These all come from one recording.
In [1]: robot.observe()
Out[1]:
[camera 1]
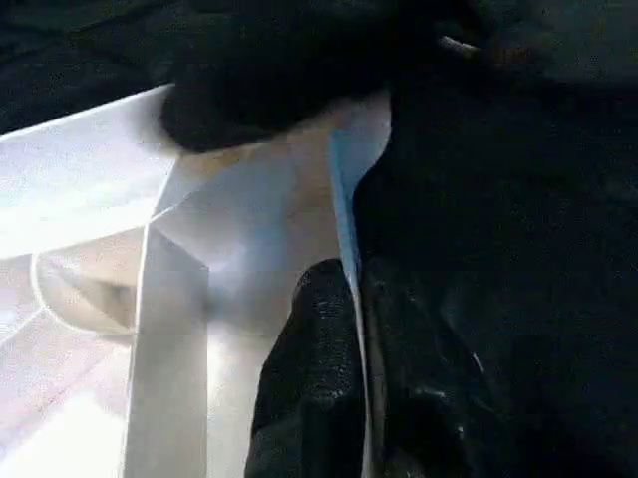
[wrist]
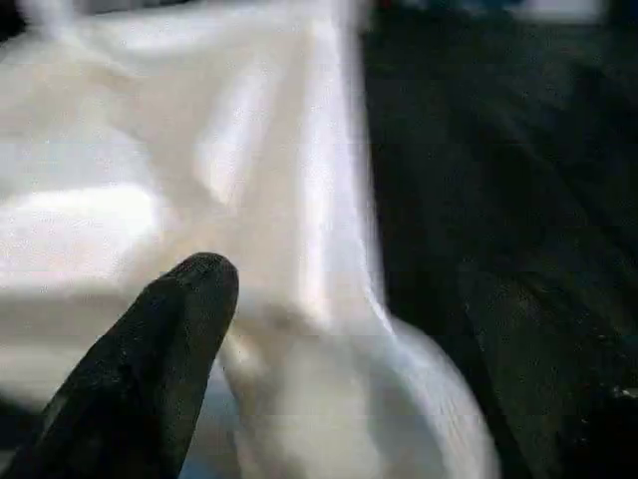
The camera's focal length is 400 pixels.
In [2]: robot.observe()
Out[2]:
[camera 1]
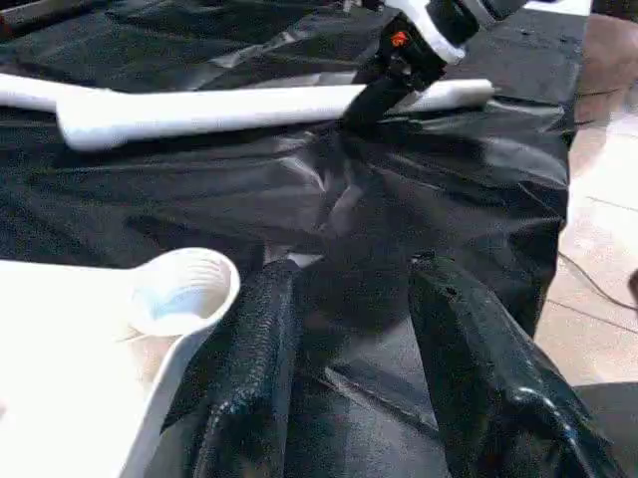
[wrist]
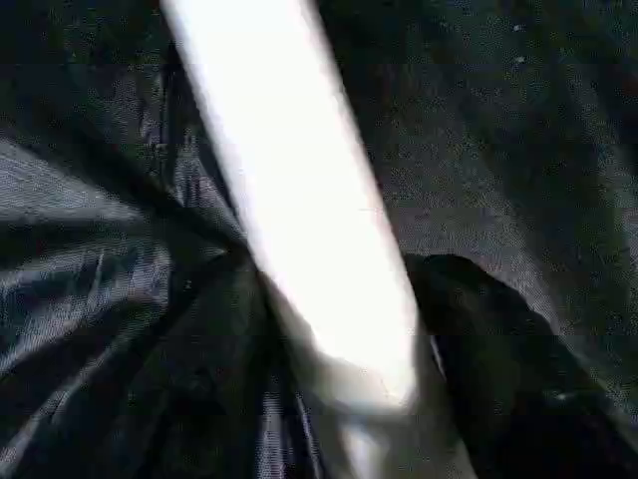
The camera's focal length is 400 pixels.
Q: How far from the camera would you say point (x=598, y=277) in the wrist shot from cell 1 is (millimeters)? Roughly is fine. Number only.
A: 190
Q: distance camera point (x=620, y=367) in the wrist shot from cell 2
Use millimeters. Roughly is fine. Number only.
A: 144
